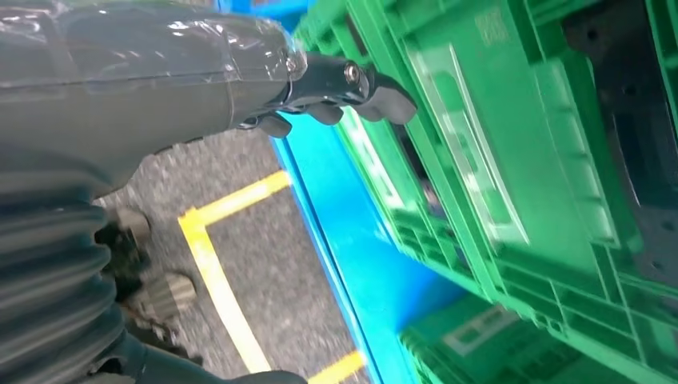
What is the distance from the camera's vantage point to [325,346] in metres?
0.776

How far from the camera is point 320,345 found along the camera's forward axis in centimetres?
76.9

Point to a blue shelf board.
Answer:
(360,241)
